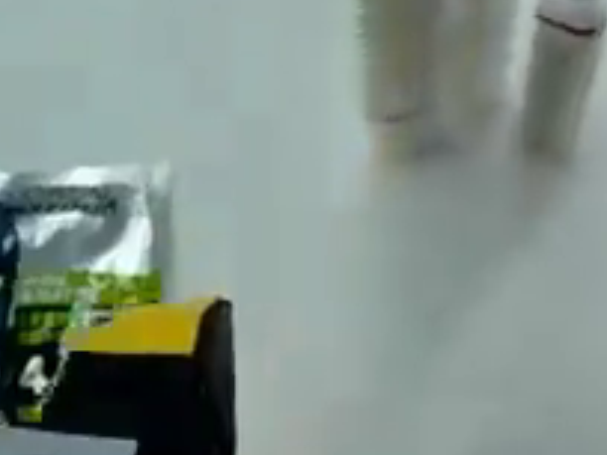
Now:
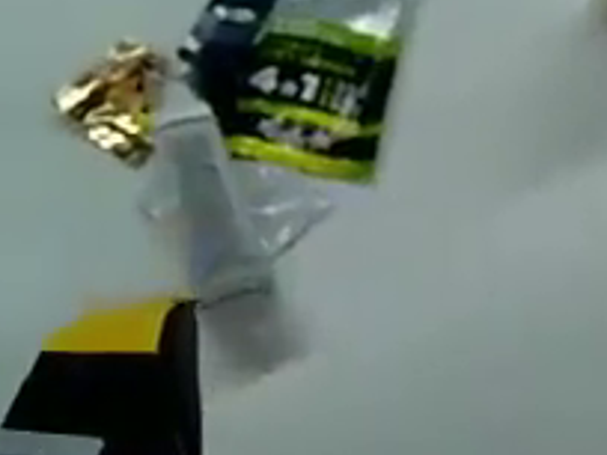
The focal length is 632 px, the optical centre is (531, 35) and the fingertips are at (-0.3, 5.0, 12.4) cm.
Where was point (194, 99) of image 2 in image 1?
out of view
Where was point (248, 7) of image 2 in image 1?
out of view
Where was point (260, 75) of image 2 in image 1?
[27, 372]
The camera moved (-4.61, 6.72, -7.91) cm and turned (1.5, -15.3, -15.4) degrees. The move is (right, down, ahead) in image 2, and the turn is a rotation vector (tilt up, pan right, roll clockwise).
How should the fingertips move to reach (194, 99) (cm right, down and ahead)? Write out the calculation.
Match in image 1: out of view, so can't triangulate
Estimated depth: about 25.3 cm
Right of the camera: about -15.1 cm
Down from the camera: about 2.9 cm
From the fingertips = (right, down, depth) - fingertips = (-15.1, 2.9, 25.3) - (-0.3, 5.0, 12.4) = (-14.8, -2.1, 12.9) cm
Between the fingers? no
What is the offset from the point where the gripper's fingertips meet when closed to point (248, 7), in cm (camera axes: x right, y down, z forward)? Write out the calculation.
Match in image 1: out of view, so can't triangulate
Estimated depth: about 32.7 cm
Right of the camera: about -15.8 cm
Down from the camera: about -1.6 cm
From the fingertips = (right, down, depth) - fingertips = (-15.8, -1.6, 32.7) - (-0.3, 5.0, 12.4) = (-15.5, -6.6, 20.3) cm
Between the fingers? no
